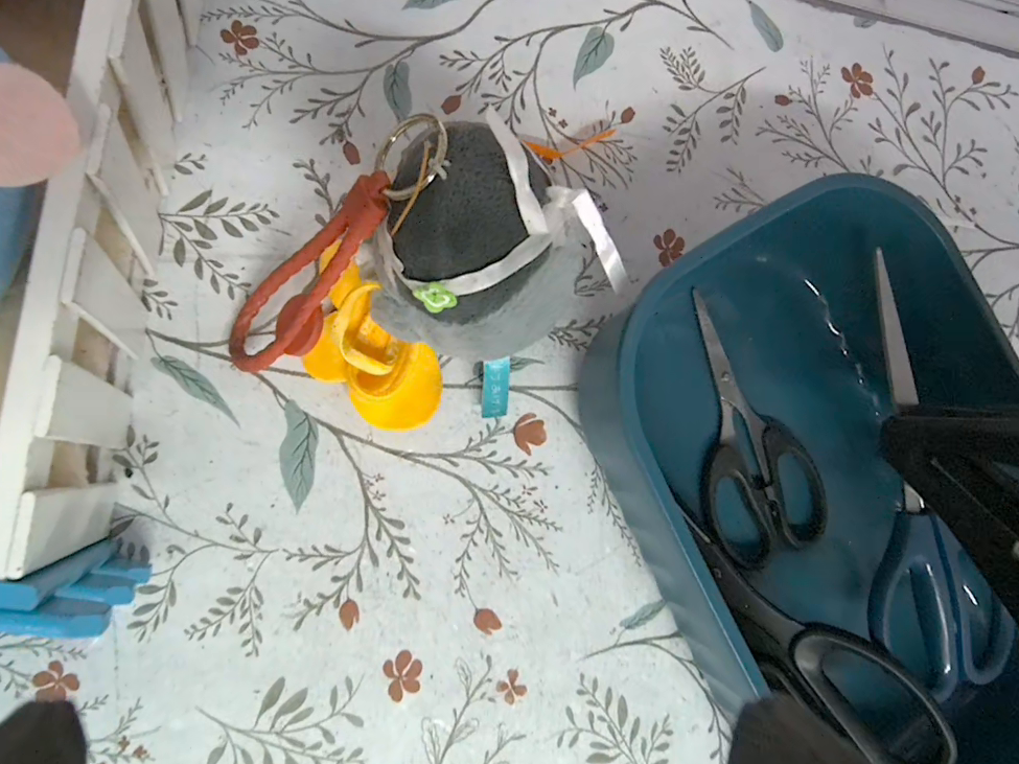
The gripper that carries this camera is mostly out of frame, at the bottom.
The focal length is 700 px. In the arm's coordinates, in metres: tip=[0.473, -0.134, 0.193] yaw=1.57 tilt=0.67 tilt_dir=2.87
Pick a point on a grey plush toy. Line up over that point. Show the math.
Grey plush toy: at (471, 240)
Where the gripper would land: (331, 563)
Offset right in the picture ≈ 0.038 m
Offset up in the picture ≈ 0.101 m
Picture right, in the arm's axes = (cos(yaw), sin(yaw)) = (cos(1.57), sin(1.57)) = (0.001, 1.000)
Picture up, in the arm's axes = (-sin(yaw), cos(yaw)) = (-1.000, 0.001)
Move = offset right · picture right + offset up · picture up = 0.038 · (0.001, 1.000) + 0.101 · (-1.000, 0.001) = (-0.101, 0.038) m
Target = tip + move = (0.473, -0.134) + (-0.101, 0.038) = (0.372, -0.096) m
Length of the move = √((-0.101)² + 0.038²) = 0.108 m
Lined up to begin with (within 0.02 m)? 0.108 ≥ 0.02, so no
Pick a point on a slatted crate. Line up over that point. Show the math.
Slatted crate: at (82, 324)
Where the gripper would land: (331, 563)
Offset right in the picture ≈ -0.075 m
Offset up in the picture ≈ 0.072 m
Picture right, in the arm's axes = (cos(yaw), sin(yaw)) = (cos(1.57), sin(1.57)) = (0.001, 1.000)
Picture up, in the arm's axes = (-sin(yaw), cos(yaw)) = (-1.000, 0.001)
Move = offset right · picture right + offset up · picture up = -0.075 · (0.001, 1.000) + 0.072 · (-1.000, 0.001) = (-0.072, -0.075) m
Target = tip + move = (0.473, -0.134) + (-0.072, -0.075) = (0.401, -0.209) m
Length of the move = √((-0.072)² + (-0.075)²) = 0.104 m
Lined up to begin with (within 0.02 m)? 0.104 ≥ 0.02, so no
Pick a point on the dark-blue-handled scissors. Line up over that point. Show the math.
Dark-blue-handled scissors: at (934, 600)
Where the gripper would land: (331, 563)
Offset right in the picture ≈ 0.261 m
Offset up in the picture ≈ -0.021 m
Picture right, in the arm's axes = (cos(yaw), sin(yaw)) = (cos(1.57), sin(1.57)) = (0.001, 1.000)
Picture up, in the arm's axes = (-sin(yaw), cos(yaw)) = (-1.000, 0.001)
Move = offset right · picture right + offset up · picture up = 0.261 · (0.001, 1.000) + (-0.021) · (-1.000, 0.001) = (0.021, 0.261) m
Target = tip + move = (0.473, -0.134) + (0.021, 0.261) = (0.494, 0.127) m
Length of the move = √(0.021² + 0.261²) = 0.262 m
Lined up to begin with (within 0.02 m)? 0.262 ≥ 0.02, so no
